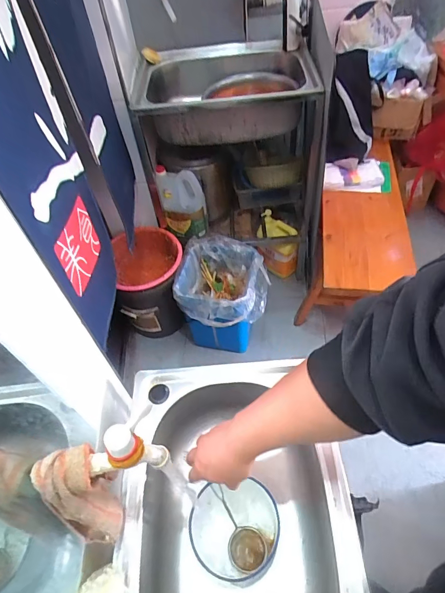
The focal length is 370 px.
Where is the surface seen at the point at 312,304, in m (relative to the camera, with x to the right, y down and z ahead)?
(0.354, 0.031, 1.466)

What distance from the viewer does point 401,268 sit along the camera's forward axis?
4.257 feet

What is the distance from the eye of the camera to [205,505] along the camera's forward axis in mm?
683

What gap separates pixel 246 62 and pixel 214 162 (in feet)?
1.150

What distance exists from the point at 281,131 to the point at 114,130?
0.531 m

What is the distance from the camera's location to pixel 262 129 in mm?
1188

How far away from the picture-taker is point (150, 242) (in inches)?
56.48

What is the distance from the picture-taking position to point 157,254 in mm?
1454

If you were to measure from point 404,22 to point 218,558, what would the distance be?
1.836 m

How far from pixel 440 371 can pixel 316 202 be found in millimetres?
1441

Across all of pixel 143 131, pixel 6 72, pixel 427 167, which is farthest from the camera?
pixel 427 167

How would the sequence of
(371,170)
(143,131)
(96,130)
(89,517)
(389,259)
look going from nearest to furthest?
(89,517), (96,130), (143,131), (389,259), (371,170)

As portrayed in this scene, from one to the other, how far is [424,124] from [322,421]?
1.676 meters

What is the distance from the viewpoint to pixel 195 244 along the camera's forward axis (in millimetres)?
1379

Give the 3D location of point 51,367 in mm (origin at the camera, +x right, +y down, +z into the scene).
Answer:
(-368, 153, 804)

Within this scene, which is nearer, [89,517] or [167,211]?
[89,517]

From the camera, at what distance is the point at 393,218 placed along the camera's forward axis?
1.517 metres

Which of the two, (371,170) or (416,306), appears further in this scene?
(371,170)

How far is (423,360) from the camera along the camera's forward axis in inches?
10.88

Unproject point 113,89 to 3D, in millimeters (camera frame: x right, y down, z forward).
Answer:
(-314, -597, 1076)

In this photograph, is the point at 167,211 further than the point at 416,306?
Yes

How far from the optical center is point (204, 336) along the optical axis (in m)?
1.520

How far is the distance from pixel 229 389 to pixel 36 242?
430 millimetres
